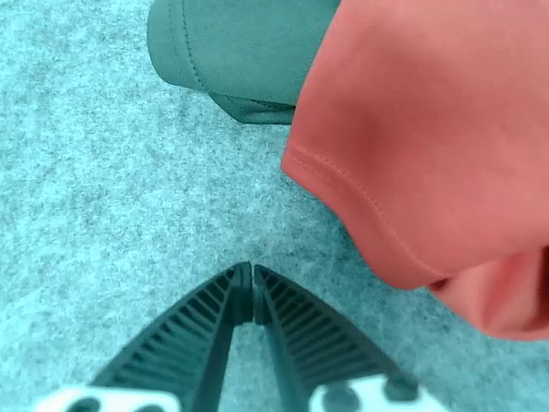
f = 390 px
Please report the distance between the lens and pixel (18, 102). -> Roughly 6.7 inches from the viewpoint.
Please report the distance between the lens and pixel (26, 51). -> Roughly 7.0 inches from the viewpoint.
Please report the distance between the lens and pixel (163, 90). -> Roughly 6.9 inches from the viewpoint.
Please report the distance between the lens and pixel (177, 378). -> Roughly 3.1 inches from the viewpoint.
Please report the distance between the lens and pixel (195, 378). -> Roughly 3.1 inches from the viewpoint.
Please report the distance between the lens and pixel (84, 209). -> Roughly 6.2 inches from the viewpoint.
